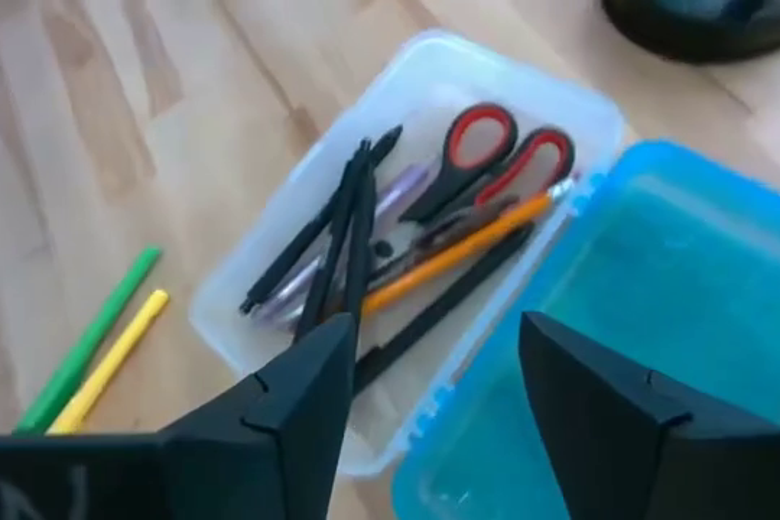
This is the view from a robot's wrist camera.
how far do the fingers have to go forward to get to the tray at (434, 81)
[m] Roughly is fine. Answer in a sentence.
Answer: The fingertips would draw level with the tray at (434, 81) after a forward move of 0.21 m.
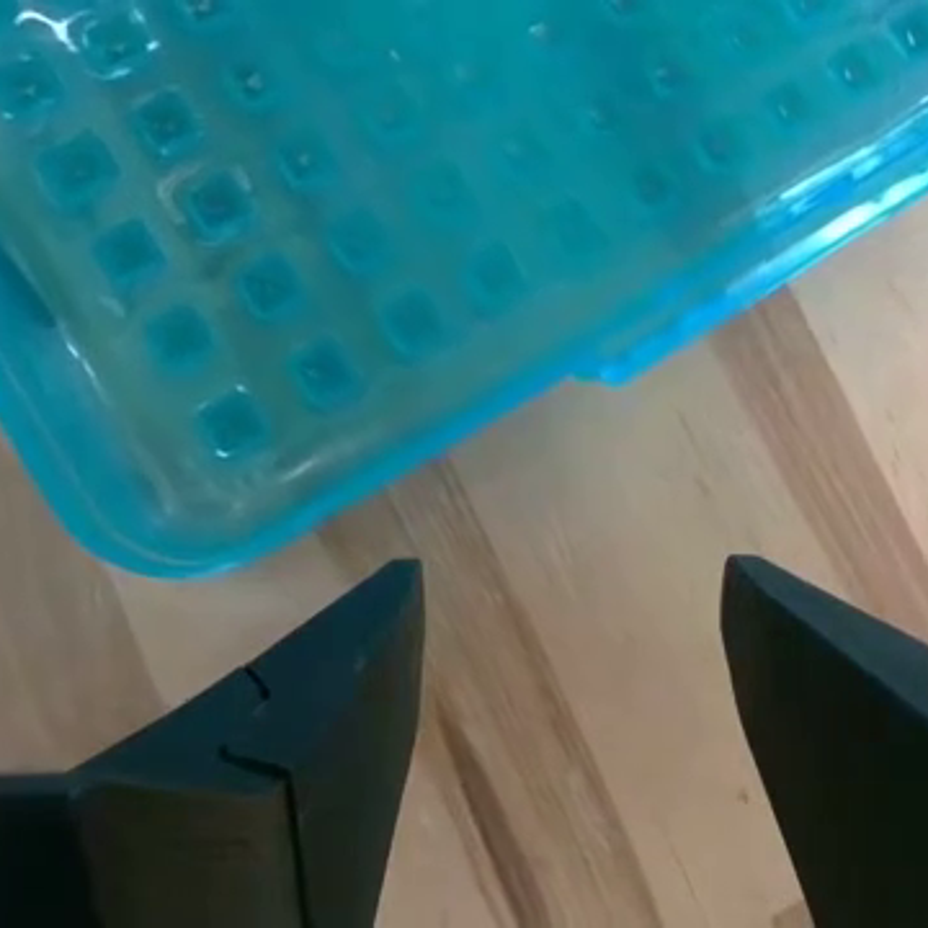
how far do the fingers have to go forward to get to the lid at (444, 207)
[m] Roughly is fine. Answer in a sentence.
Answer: The fingertips would draw level with the lid at (444, 207) after a forward move of 0.06 m.
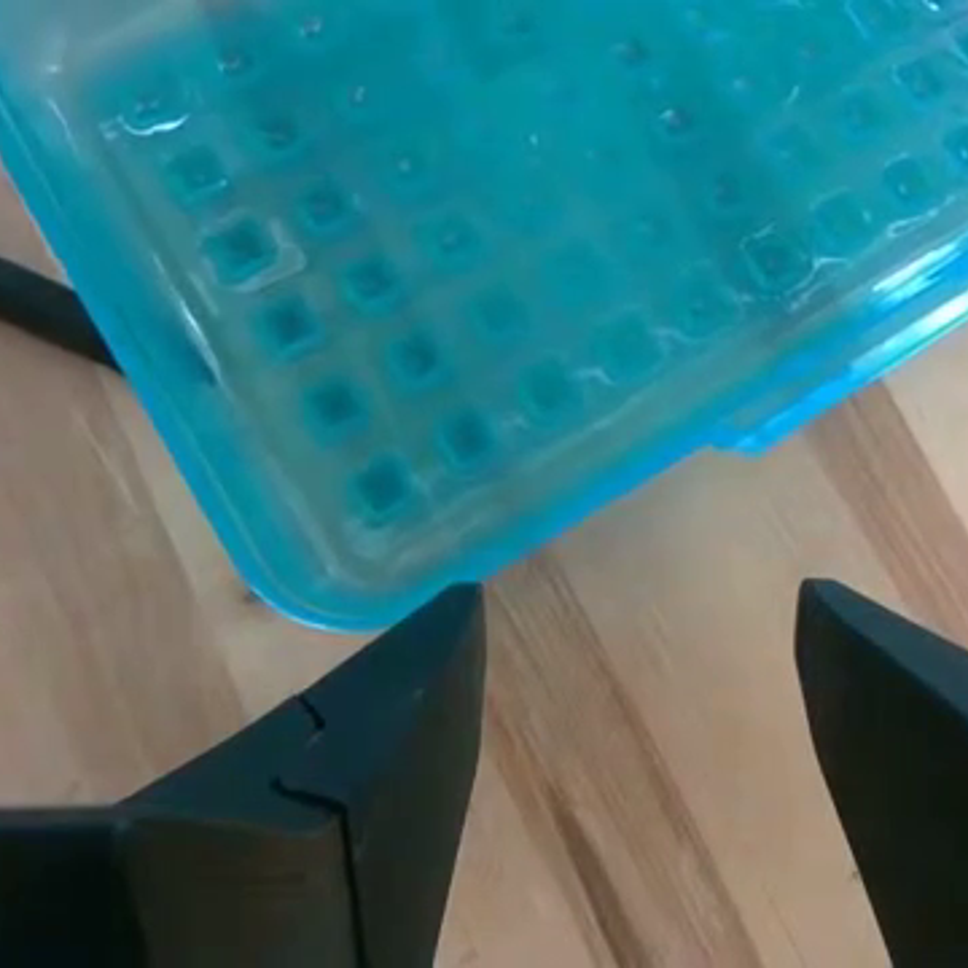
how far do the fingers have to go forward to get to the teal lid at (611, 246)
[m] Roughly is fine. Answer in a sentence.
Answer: The fingertips would draw level with the teal lid at (611, 246) after a forward move of 0.07 m.
